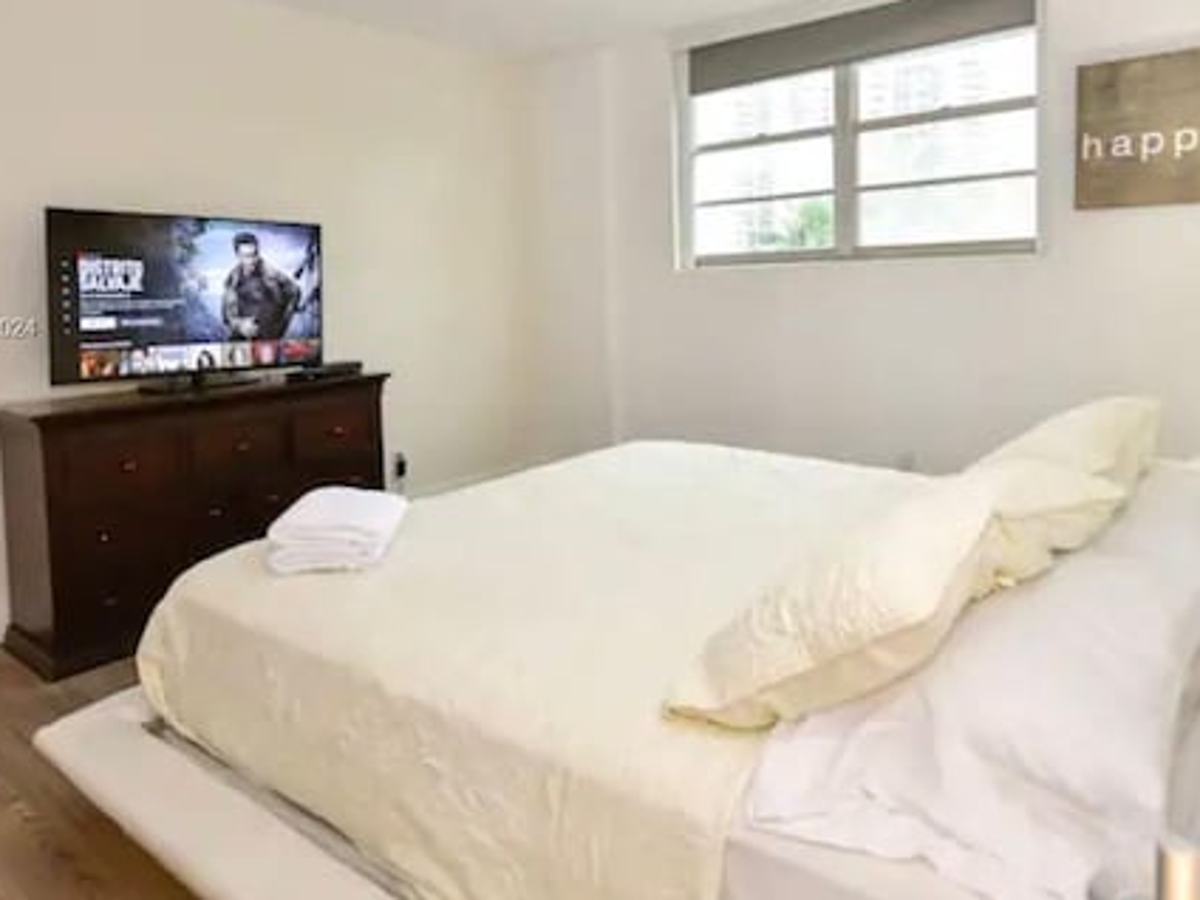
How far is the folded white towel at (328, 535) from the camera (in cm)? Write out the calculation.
Endpoints: (266, 532), (401, 524)
True size ≈ 28.7 cm
Size in the image = √((401 - 266)² + (532 - 524)²) = 135 px
Focal length ≈ 930 px
Depth = focal length · true size / size in the image = 930 · 28.7 / 135 = 197.7 cm
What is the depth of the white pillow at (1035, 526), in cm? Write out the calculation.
Endpoints: (979, 595), (1124, 490)
True size ≈ 29.0 cm
Size in the image = √((1124 - 979)² + (595 - 490)²) = 179 px
Depth = focal length · true size / size in the image = 930 · 29.0 / 179 = 150.7 cm
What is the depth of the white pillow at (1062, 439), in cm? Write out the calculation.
Endpoints: (979, 459), (1136, 484)
True size ≈ 34.1 cm
Size in the image = √((1136 - 979)² + (484 - 459)²) = 159 px
Depth = focal length · true size / size in the image = 930 · 34.1 / 159 = 199.5 cm
